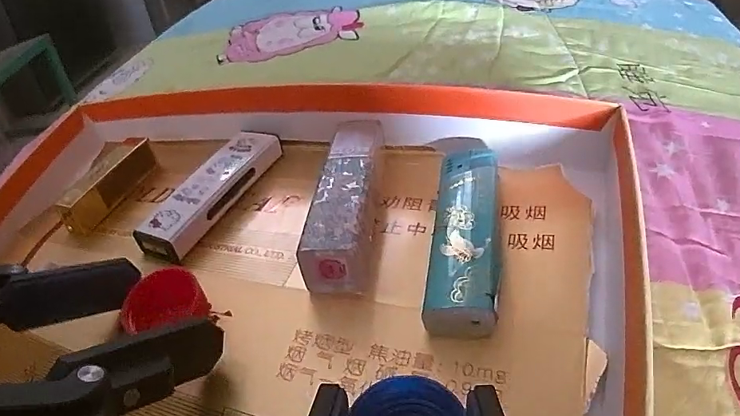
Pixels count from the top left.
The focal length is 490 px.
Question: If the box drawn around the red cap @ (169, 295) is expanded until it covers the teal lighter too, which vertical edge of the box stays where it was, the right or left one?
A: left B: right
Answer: A: left

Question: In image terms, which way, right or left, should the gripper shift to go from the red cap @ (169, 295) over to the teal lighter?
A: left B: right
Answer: B: right

